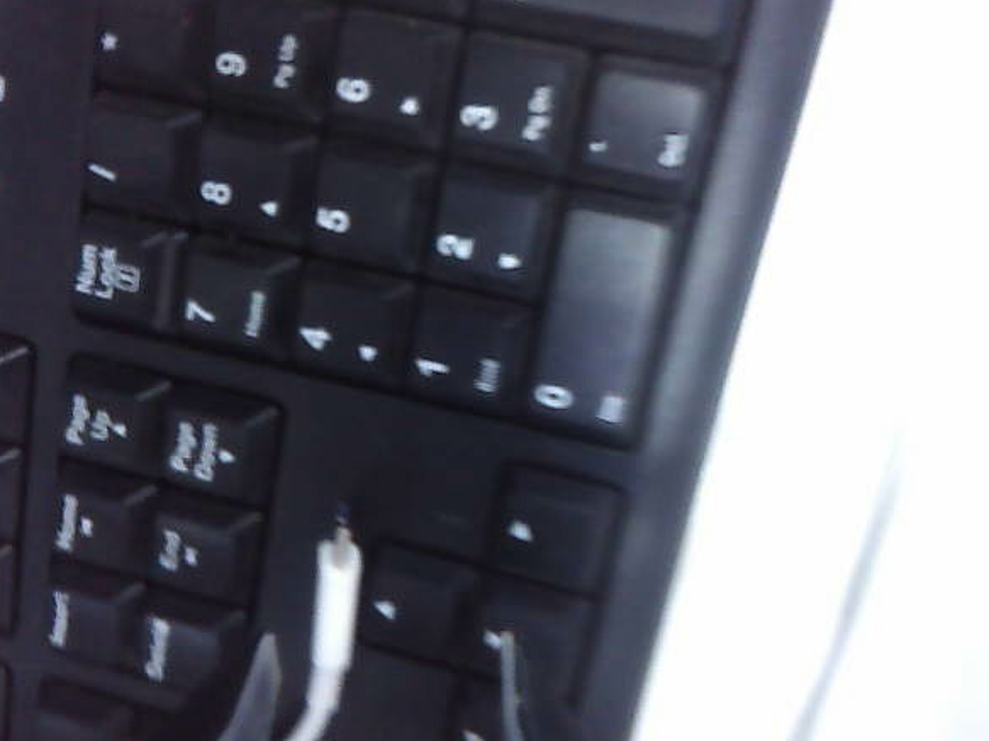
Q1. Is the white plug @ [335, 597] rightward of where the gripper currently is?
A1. No

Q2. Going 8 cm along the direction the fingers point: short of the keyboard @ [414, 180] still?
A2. No

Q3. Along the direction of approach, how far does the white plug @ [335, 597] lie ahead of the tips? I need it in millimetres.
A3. Looks like 19 mm.

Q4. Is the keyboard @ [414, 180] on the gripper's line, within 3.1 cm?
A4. No

